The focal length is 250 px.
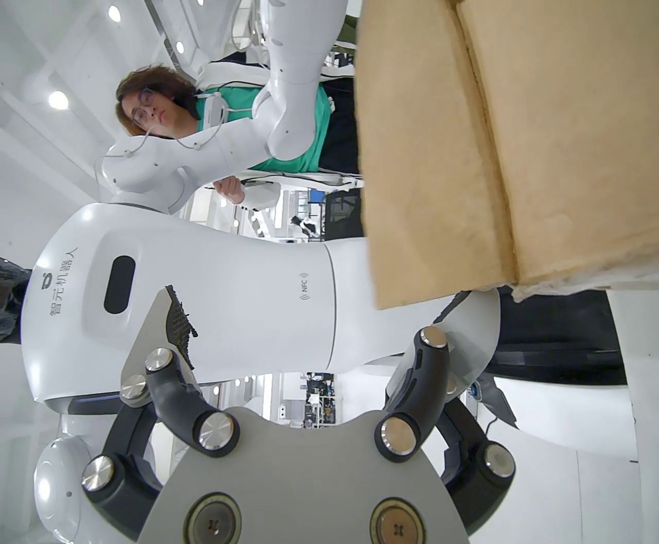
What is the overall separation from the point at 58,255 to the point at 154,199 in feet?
0.596

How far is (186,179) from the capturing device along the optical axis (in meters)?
0.465

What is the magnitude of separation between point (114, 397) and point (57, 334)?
95mm

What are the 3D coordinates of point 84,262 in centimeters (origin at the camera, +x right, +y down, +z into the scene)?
(-25.6, -0.7, 28.1)

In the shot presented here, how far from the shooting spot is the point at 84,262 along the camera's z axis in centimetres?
28.1

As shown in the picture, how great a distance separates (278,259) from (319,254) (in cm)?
6.0

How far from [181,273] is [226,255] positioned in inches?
2.31

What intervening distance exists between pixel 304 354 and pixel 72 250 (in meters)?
0.313

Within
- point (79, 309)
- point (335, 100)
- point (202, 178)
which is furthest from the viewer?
point (335, 100)

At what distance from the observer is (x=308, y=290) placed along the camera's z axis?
1.119ft

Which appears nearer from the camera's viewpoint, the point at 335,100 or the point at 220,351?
the point at 220,351

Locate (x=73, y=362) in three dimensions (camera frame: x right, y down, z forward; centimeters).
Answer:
(-26.0, 10.4, 26.9)

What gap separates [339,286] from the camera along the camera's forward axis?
342 mm

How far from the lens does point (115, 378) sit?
0.914 ft

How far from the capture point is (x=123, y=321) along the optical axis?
283 mm

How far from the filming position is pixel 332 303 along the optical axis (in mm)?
340

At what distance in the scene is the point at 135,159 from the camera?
40.3cm

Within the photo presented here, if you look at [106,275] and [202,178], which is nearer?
[106,275]

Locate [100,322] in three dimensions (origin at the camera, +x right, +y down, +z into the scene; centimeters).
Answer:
(-23.1, 6.0, 27.4)

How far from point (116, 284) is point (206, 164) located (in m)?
0.277

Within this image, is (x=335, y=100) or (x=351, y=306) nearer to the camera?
(x=351, y=306)

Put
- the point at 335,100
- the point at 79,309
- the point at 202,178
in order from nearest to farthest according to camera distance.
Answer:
the point at 79,309 → the point at 202,178 → the point at 335,100

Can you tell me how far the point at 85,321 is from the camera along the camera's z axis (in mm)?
268
